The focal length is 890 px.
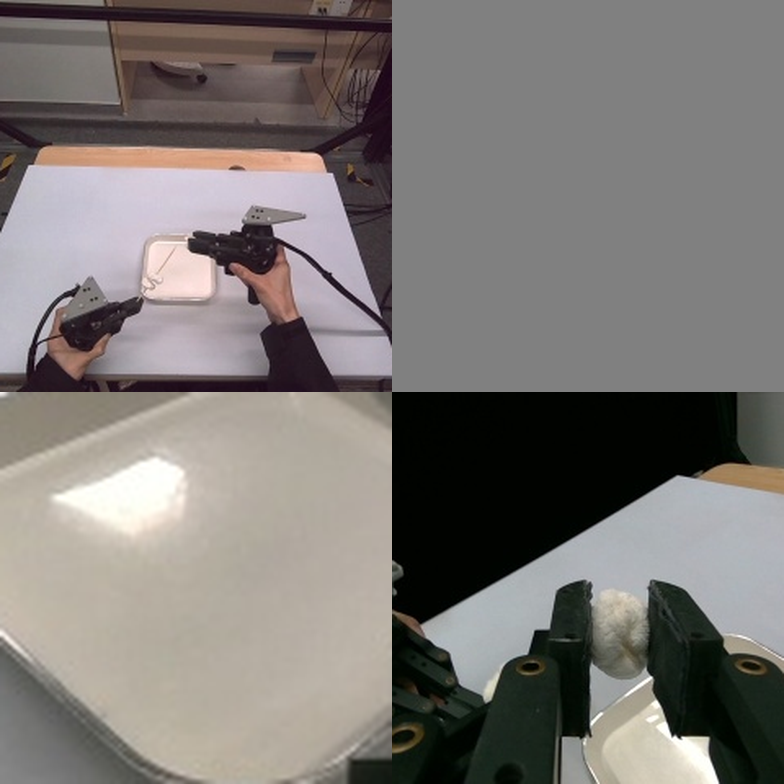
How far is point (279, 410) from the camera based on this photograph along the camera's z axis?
286mm

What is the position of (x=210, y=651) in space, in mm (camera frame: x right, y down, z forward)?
(4, 15, 208)

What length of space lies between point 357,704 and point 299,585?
0.041 m

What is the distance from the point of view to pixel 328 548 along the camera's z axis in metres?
0.234

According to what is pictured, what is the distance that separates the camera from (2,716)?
199 mm

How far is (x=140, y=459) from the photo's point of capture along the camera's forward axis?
266mm

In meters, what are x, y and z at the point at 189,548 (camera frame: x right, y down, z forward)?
(0.000, -0.010, 0.236)

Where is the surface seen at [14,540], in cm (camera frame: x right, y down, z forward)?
(-4.4, -1.1, 24.0)

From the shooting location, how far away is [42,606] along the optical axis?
8.74 inches

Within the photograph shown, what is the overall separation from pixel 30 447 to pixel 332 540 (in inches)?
3.53

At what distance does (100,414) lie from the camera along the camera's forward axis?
276 millimetres

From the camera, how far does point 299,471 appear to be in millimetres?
261

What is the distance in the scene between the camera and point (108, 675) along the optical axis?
20.4 cm

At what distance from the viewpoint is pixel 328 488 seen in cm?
25.5
